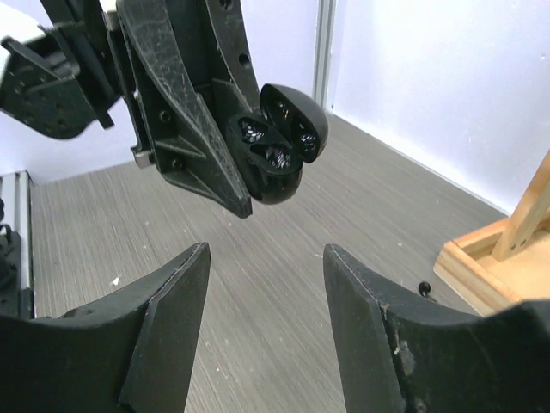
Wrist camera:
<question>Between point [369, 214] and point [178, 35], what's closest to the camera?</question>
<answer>Point [178, 35]</answer>
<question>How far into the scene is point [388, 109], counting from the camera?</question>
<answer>~753 mm</answer>
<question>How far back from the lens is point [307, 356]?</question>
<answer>~376 mm</answer>
